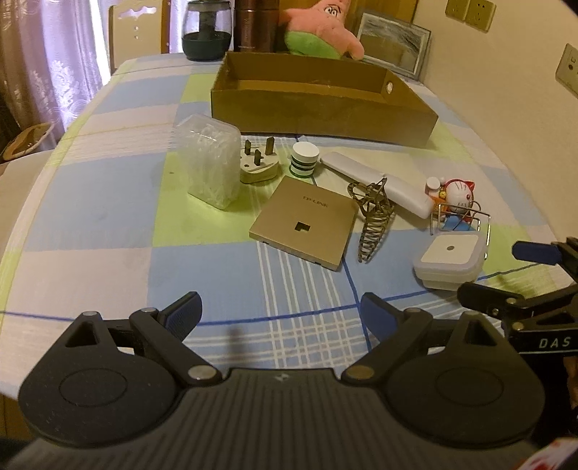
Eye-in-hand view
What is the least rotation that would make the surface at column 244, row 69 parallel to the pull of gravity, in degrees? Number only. 4
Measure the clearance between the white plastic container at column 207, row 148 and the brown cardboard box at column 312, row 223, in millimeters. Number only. 28
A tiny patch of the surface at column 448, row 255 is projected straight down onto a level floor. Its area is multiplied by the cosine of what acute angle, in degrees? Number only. 48
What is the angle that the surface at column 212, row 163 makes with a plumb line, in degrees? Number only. 1
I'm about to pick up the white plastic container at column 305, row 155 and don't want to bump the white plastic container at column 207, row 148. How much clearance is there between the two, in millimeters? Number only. 73
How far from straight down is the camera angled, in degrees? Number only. 37
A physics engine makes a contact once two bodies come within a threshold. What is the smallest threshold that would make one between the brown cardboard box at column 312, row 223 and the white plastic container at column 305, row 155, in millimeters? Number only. 21
